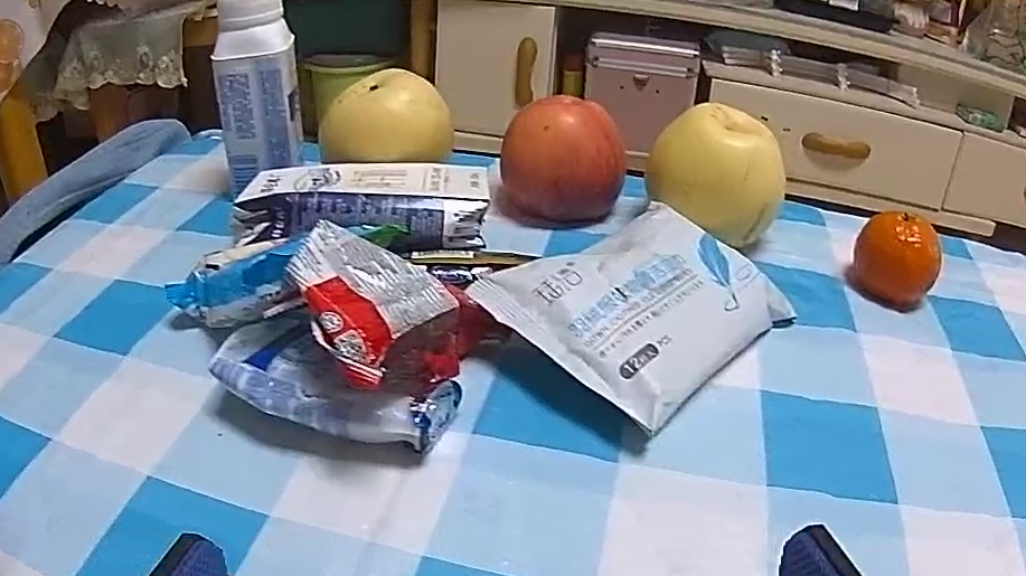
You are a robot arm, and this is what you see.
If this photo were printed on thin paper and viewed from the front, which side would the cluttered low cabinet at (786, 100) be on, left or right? right
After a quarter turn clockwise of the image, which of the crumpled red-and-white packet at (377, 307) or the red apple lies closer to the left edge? the crumpled red-and-white packet
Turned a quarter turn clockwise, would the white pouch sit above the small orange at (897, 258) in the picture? yes
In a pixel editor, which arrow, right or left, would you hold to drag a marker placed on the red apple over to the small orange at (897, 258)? right
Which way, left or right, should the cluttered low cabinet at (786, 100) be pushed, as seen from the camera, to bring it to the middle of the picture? left
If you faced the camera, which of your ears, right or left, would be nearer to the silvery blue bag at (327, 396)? right
